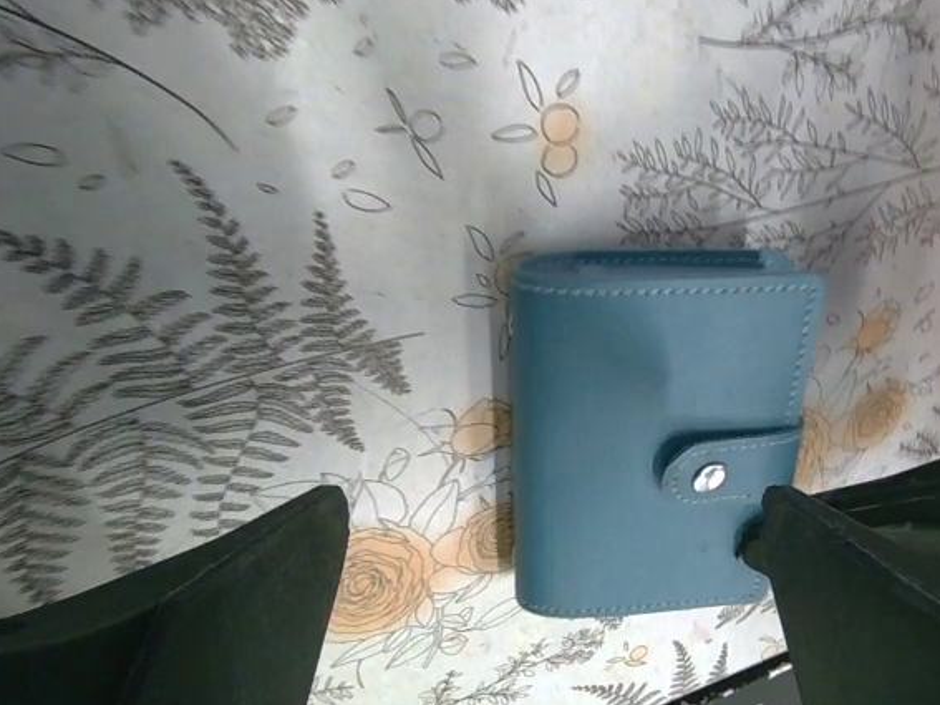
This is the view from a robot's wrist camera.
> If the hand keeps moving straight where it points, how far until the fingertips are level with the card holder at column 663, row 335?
1.5 inches
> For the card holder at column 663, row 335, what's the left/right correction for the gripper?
1.0 inches right
